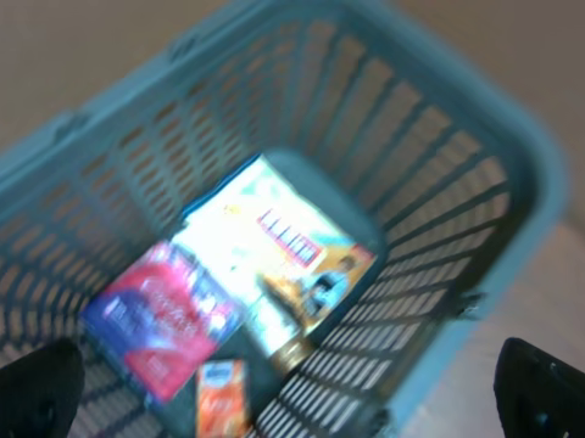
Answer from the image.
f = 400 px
Relative to my fingers, the orange packet at pixel (222, 413) is on my left.
Relative to my fingers, the basket at pixel (317, 79) is on my right.
Only counting the approach direction, the orange packet at pixel (222, 413) is forward of the fingertip plane by 0.212 meters.
Ignoring sideways offset, the basket at pixel (317, 79) is ahead of the fingertips along the tool axis by 0.374 meters.
